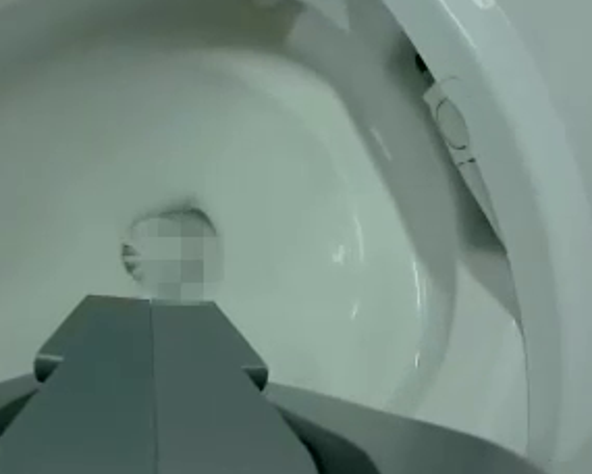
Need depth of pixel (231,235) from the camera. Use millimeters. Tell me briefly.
Pixel (231,235) is at a depth of 287 mm.

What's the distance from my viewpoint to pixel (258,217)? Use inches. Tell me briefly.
Pixel (258,217) sits 11.1 in from the camera.

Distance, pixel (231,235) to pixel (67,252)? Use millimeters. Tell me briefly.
Pixel (231,235) and pixel (67,252) are 146 mm apart.

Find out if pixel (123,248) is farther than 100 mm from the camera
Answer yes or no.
Yes.

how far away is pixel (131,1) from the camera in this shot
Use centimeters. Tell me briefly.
Relative to the camera, pixel (131,1) sits at a depth of 14.4 cm.

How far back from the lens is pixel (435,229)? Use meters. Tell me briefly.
From the lens, pixel (435,229) is about 0.235 m away.

